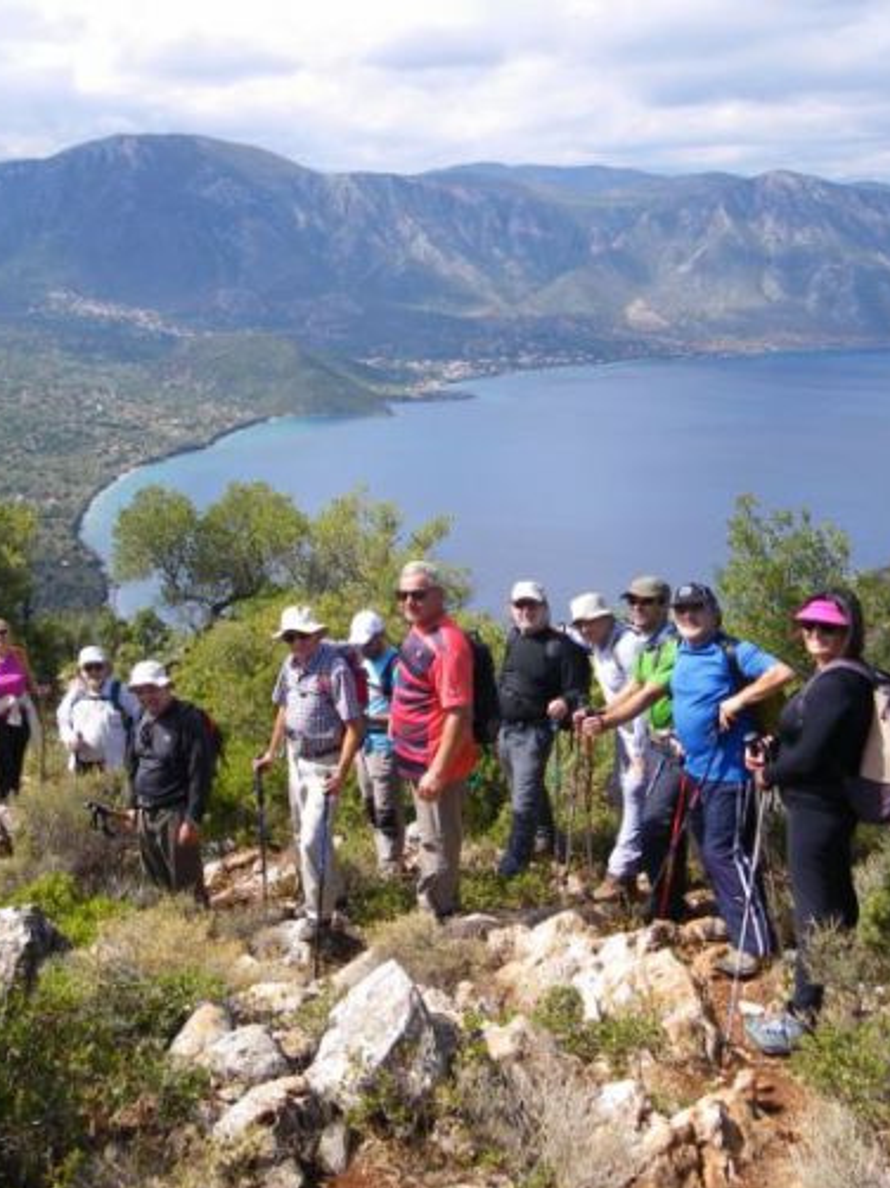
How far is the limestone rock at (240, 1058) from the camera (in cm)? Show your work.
Opposite edges: (210, 1075), (279, 1041)
True size: about 29.1 cm
Size in the image = sqrt((279 - 210)^2 + (1075 - 1041)^2) = 77 px
Focal length: about 1060 px
Depth = focal length * true size / size in the image = 1060 * 29.1 / 77 = 400.6 cm
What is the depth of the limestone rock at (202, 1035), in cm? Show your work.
Opposite edges: (170, 1055), (226, 1008)
True size: about 29.8 cm
Size in the image = sqrt((226 - 170)^2 + (1055 - 1008)^2) = 73 px
Depth = focal length * true size / size in the image = 1060 * 29.8 / 73 = 432.7 cm
